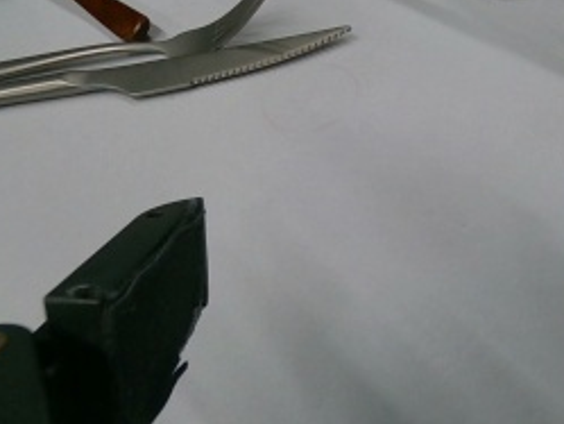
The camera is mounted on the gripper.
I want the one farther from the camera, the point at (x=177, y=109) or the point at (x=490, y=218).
The point at (x=177, y=109)
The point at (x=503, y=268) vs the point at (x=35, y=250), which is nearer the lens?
The point at (x=503, y=268)
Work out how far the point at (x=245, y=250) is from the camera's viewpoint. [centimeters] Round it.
~16 cm
